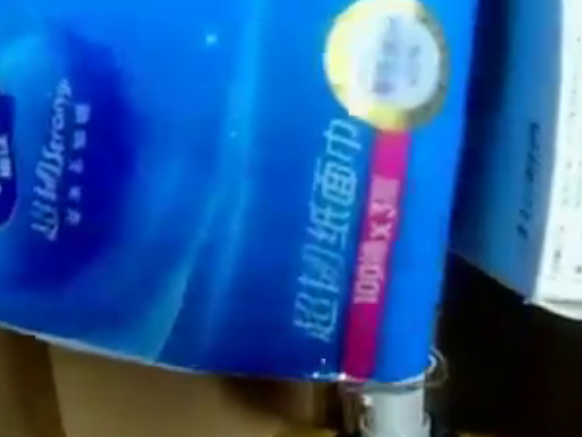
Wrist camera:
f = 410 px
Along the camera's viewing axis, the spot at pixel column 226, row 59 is 0.05 metres out.
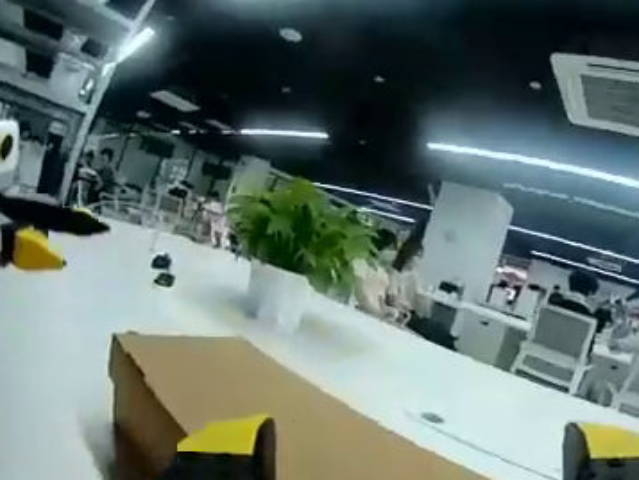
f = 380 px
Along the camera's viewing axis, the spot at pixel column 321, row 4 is 2.50 metres out.
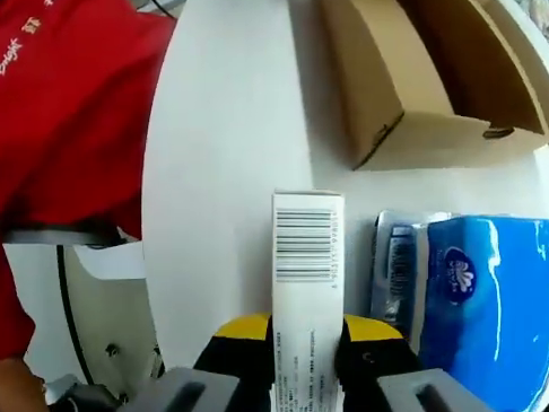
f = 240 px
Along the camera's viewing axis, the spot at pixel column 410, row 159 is 0.15 metres out.
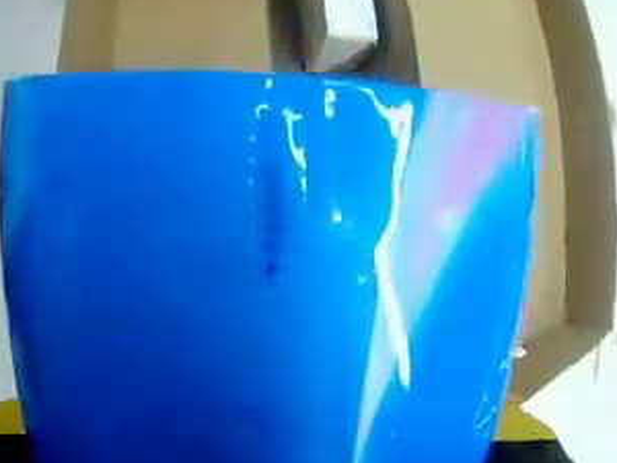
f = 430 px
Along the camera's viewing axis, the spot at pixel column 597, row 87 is 0.24 metres out.
